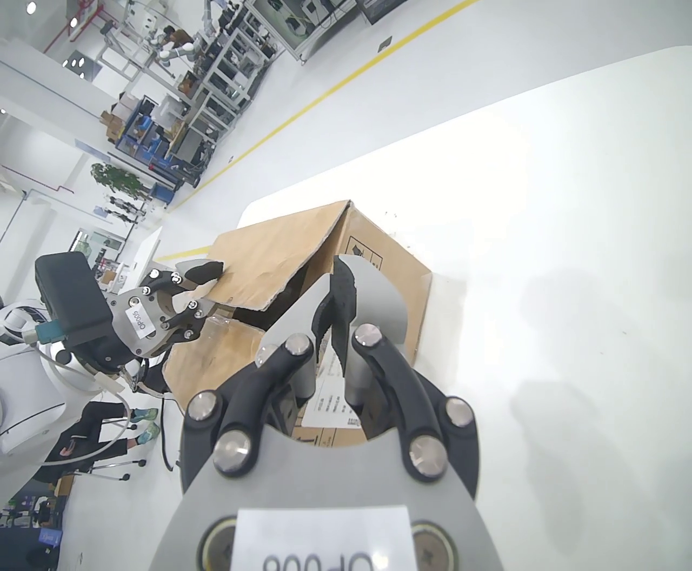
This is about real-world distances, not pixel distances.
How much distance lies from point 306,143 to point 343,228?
7.544ft

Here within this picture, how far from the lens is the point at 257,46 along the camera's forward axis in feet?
13.771

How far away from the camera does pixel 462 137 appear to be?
365 millimetres

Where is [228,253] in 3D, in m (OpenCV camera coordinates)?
(-0.143, -0.027, 0.333)

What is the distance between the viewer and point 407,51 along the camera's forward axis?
1.732 m

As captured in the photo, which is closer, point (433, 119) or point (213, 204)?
point (433, 119)

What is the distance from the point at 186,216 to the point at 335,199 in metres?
4.402

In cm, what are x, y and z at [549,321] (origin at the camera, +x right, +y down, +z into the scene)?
(19.1, 4.3, 22.3)

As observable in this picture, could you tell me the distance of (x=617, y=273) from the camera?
0.201 meters

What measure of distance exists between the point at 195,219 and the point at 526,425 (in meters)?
4.198

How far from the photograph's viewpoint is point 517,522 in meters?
0.182

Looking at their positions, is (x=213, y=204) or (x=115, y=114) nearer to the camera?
(x=213, y=204)

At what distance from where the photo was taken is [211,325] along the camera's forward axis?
0.315 m

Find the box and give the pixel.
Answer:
(378,255)

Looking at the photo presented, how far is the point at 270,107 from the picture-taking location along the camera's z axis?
341.6 centimetres

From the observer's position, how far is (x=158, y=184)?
5199 millimetres

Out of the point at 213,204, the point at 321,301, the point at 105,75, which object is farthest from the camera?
the point at 105,75

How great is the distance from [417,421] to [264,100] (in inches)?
184.00
